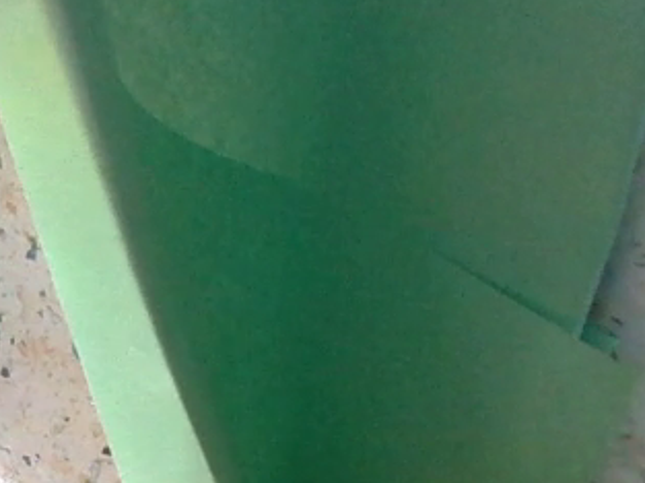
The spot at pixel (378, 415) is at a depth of 8 cm.
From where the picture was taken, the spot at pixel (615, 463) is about 7 cm away.
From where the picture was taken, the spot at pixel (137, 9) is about 9 cm away.
